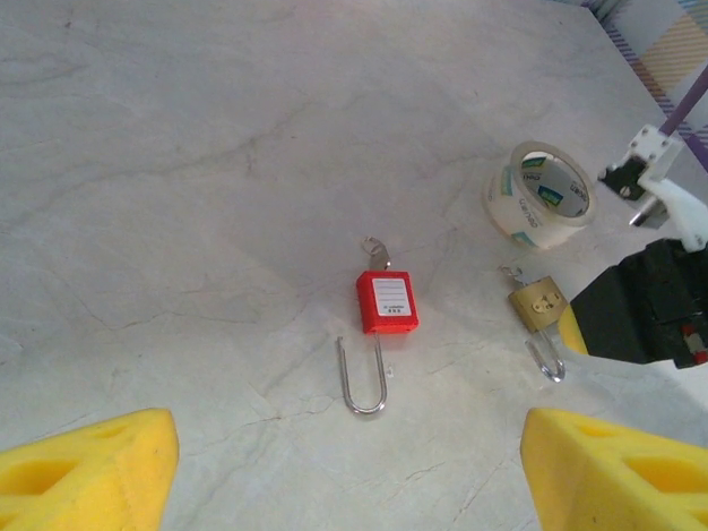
the red padlock at (387, 302) depth (from camera) = 33.2 cm
the spot at (67, 222) depth (from camera) = 30.0 cm
the spot at (135, 422) camera range = 8.1 cm
the spot at (623, 174) depth = 27.3 cm
